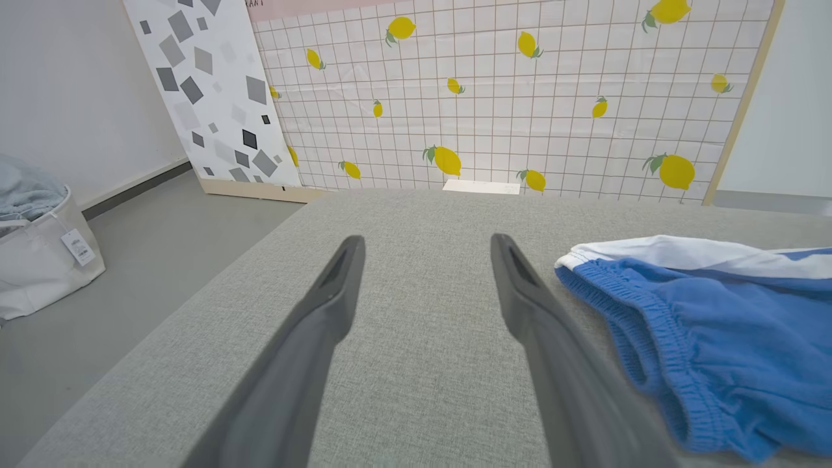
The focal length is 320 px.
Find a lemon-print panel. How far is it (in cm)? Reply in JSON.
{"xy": [520, 97], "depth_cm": 81.2}
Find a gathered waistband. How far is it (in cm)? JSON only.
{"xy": [650, 338], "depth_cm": 18.9}
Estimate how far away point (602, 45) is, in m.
0.70
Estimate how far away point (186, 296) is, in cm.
90.0
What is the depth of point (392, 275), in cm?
30.7
